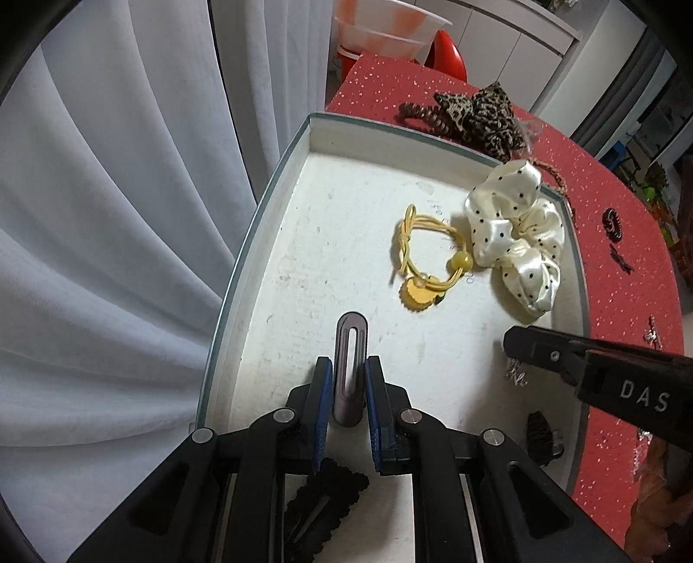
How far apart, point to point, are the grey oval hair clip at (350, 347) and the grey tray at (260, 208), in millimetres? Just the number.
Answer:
82
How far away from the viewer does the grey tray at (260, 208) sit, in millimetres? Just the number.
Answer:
122
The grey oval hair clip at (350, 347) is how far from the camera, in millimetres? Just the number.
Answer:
131
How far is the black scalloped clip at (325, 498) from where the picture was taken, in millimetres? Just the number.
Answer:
104
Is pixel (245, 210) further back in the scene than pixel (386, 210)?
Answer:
yep
